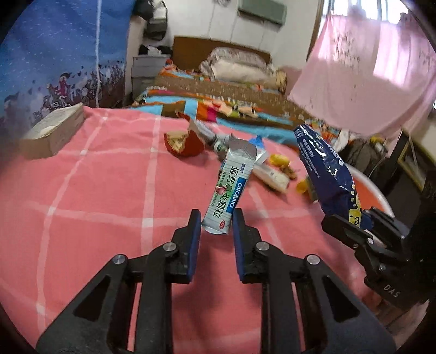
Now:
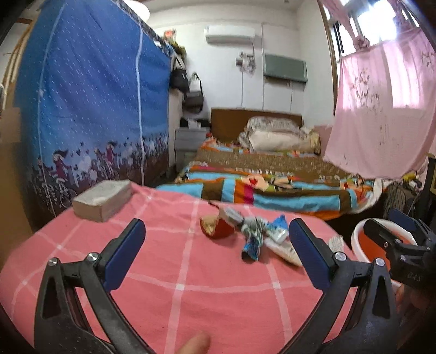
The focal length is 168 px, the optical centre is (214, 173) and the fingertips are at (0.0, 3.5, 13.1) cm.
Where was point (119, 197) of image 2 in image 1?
[70, 124]
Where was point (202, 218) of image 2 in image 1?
[167, 133]
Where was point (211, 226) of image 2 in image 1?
[179, 141]
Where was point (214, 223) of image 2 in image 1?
[183, 137]
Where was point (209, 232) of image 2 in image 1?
[176, 149]
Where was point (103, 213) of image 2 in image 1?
[52, 146]
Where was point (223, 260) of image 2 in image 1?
[196, 183]
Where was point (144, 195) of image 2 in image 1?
[98, 116]
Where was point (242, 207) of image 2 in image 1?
[211, 125]
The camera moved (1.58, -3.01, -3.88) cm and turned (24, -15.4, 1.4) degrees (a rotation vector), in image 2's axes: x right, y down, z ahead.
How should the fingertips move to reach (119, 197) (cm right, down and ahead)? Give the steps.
Same point in image 1: (70, 124)
Lens distortion: too large to triangulate
Depth by eye ≈ 29.9 cm
Right of the camera ≈ -19.3 cm
Down from the camera ≈ 4.9 cm
Offset = (right, down, depth) - fingertips = (-19.3, 4.9, 29.9) - (0.0, 3.5, 13.1) = (-19.3, 1.4, 16.8) cm
Would closing now pinch that exact spot? no
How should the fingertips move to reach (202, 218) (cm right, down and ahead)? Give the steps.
Same point in image 1: (167, 133)
Lens distortion: too large to triangulate
Depth by eye ≈ 24.9 cm
Right of the camera ≈ -1.9 cm
Down from the camera ≈ 6.9 cm
Offset = (right, down, depth) - fingertips = (-1.9, 6.9, 24.9) - (0.0, 3.5, 13.1) = (-1.9, 3.4, 11.8) cm
Would closing now pinch that exact spot? no
